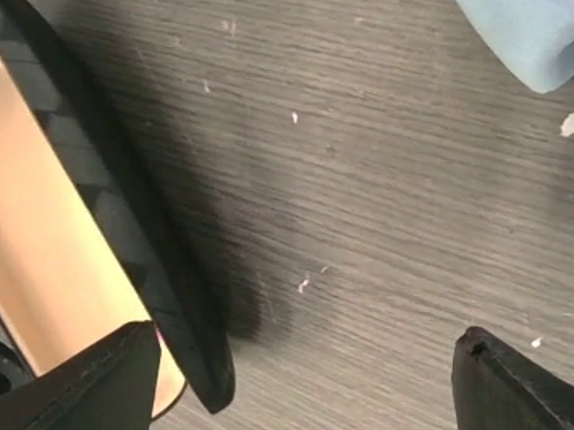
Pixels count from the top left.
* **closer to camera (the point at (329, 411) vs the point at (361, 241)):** the point at (361, 241)
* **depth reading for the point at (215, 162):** 237 millimeters
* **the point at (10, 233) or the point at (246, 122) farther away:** the point at (10, 233)
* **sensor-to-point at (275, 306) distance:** 245 millimeters
